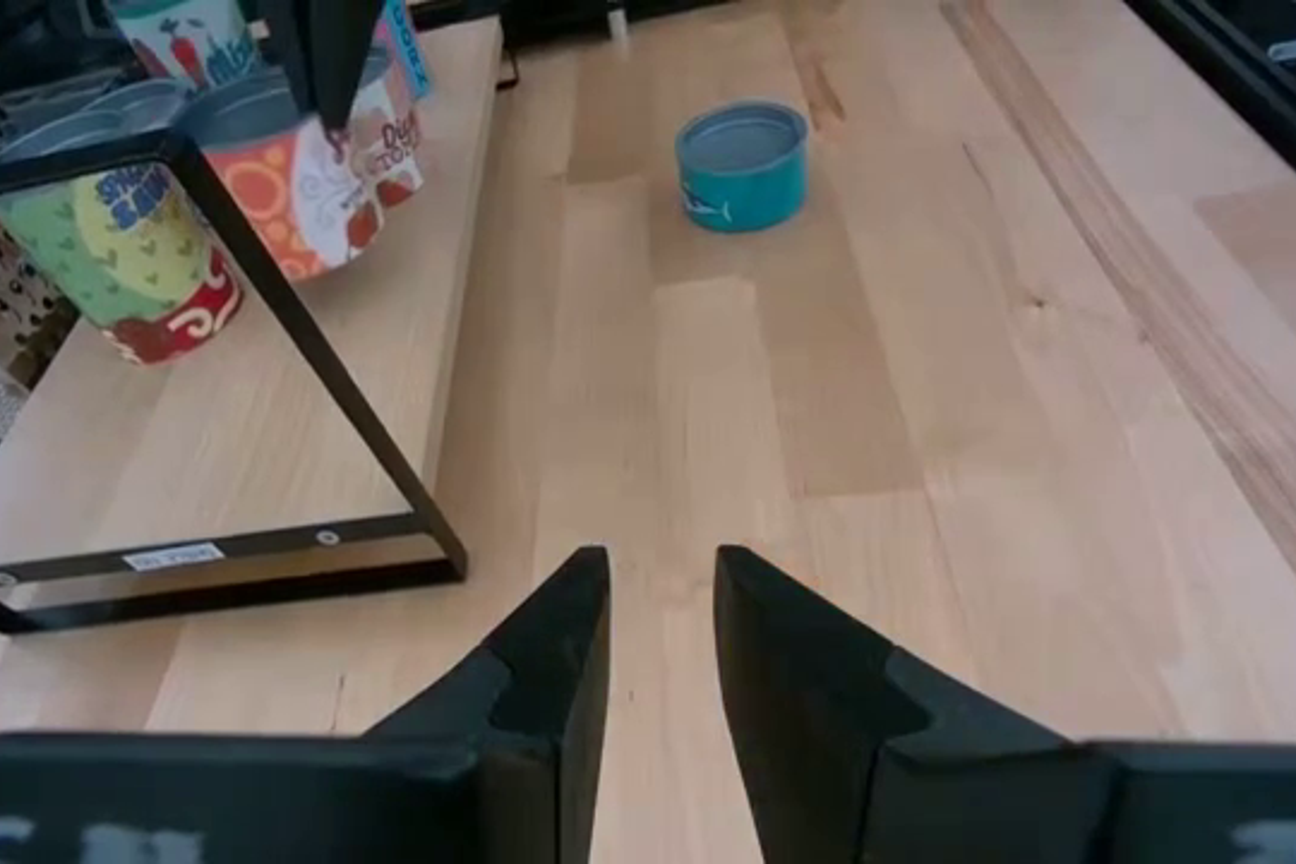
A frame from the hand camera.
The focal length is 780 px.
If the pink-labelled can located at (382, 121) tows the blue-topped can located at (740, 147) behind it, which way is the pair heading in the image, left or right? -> left
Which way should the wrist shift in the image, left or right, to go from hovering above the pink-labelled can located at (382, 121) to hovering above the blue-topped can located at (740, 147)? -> right
